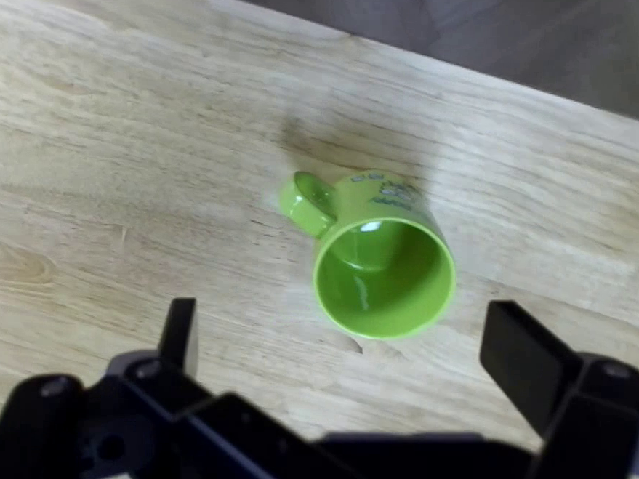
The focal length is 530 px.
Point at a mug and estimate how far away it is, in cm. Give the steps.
Location: (384, 275)
Edge pixels: (344, 178), (408, 334)
Size in pixels = sqrt((408 - 344)**2 + (334 - 178)**2) = 169 px
Physical size ~ 11.7 cm
Depth = focal length * physical size / size in pixels = 530 * 11.7 / 169 = 36.7 cm
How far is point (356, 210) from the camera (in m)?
0.324
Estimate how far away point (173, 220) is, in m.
0.432
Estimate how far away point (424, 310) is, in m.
0.341
